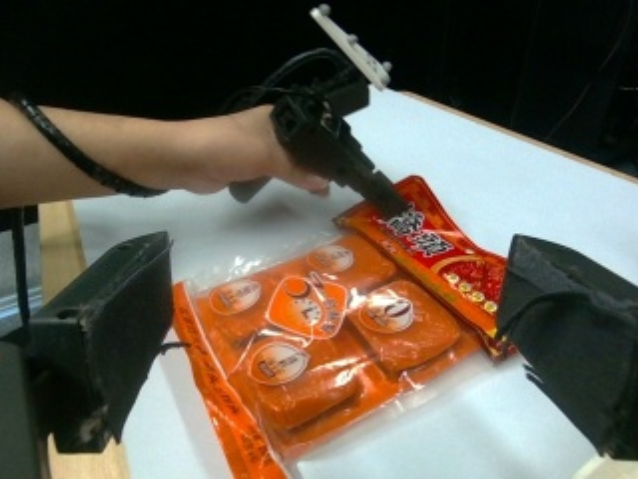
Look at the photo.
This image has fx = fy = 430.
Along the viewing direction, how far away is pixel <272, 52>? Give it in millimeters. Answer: I'd estimate 1287 millimeters.
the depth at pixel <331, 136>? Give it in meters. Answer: 0.325 meters.
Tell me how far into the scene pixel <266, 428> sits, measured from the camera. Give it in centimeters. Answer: Depth: 24.5 centimeters.
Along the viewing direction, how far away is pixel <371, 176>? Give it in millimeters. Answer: Around 360 millimeters.
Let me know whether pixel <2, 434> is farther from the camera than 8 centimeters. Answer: Nope.
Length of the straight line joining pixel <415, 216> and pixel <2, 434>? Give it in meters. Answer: It's about 0.361 meters.
